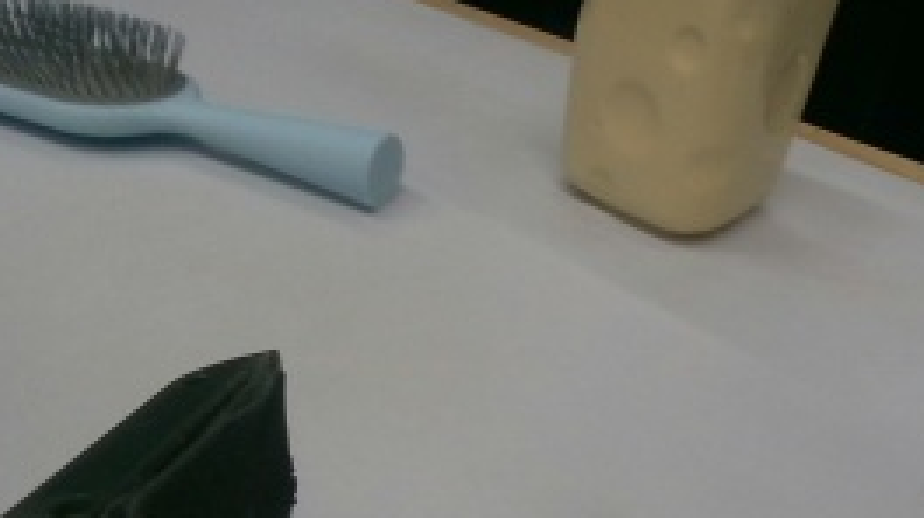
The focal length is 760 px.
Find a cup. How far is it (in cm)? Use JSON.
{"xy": [698, 78], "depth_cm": 28.2}
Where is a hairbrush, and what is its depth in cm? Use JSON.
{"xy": [148, 92], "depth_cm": 33.0}
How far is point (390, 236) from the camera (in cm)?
30.1
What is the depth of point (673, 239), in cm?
32.7
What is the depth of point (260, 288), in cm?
26.0
